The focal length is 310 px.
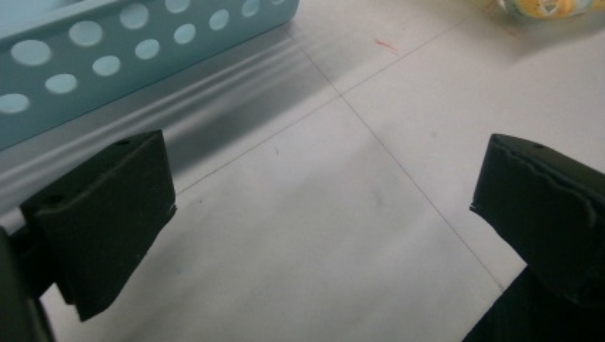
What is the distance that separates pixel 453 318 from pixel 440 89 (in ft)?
0.353

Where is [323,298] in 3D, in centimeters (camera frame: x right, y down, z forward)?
(0.8, 4.7, 11.4)

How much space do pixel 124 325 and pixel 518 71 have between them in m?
0.220

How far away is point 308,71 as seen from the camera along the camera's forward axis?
0.149 m

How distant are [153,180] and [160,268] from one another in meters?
0.052

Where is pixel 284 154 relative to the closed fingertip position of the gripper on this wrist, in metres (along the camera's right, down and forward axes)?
(-0.012, -0.002, 0.024)

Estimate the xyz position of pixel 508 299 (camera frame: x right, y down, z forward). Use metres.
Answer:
(0.082, 0.051, 0.122)

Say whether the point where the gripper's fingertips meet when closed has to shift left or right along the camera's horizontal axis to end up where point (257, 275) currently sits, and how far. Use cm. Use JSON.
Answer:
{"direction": "left", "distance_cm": 2.1}

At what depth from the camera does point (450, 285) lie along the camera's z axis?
4.86 inches

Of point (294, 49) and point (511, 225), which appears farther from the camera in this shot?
point (294, 49)

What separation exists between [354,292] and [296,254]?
0.087ft

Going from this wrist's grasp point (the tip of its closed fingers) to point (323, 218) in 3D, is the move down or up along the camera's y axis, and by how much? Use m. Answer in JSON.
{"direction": "down", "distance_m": 0.024}

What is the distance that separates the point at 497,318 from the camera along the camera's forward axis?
110mm

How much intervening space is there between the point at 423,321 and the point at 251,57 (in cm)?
13.4

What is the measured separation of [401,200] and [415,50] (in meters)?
0.085

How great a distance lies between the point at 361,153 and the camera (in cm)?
13.8

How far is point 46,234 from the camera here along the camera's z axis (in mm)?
47

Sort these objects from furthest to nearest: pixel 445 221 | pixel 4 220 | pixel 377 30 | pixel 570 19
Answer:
pixel 570 19, pixel 377 30, pixel 445 221, pixel 4 220

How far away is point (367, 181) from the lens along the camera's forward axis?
0.134 meters

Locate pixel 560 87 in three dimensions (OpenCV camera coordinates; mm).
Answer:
(145, -47, 173)

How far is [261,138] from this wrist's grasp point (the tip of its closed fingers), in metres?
0.035

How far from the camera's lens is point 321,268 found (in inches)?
4.65

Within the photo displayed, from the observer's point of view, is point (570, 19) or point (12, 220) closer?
point (12, 220)

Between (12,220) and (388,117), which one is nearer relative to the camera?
(12,220)

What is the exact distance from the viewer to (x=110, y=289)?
60 mm

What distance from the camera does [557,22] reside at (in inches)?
7.59

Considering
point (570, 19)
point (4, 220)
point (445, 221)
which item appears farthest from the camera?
point (570, 19)
